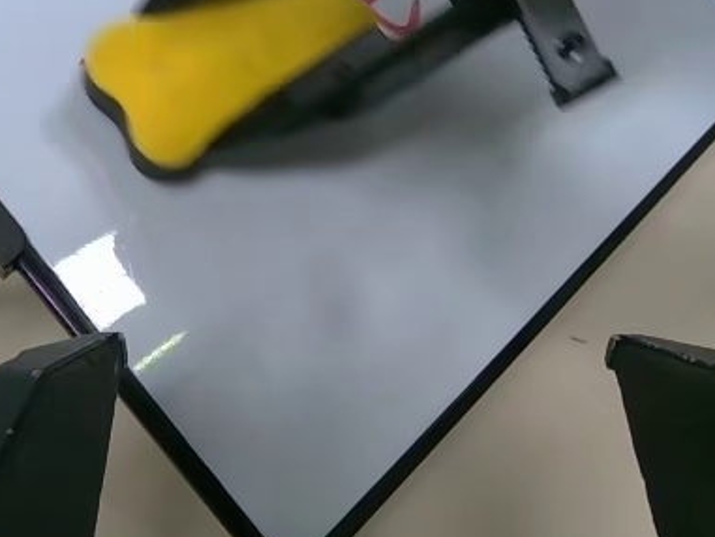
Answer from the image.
Report the depth value at the eraser seen at (226, 51). [centimeters]
16.7cm

For the log: distance between the eraser seen at (226, 51) and the surface at (173, 124) in centimeters?
2.1cm

Tell me if the surface at (248, 12) is beyond 7cm from the camera.
Yes

Estimate the distance between the camera and the surface at (173, 124). [centimeters]
16.2cm

Report the depth value at the surface at (291, 507). [centimeters]
16.2cm

What's the distance from my viewpoint to the surface at (201, 288) in centimeters?
16.9cm

the depth at the surface at (359, 346) in centimeters?
18.3cm

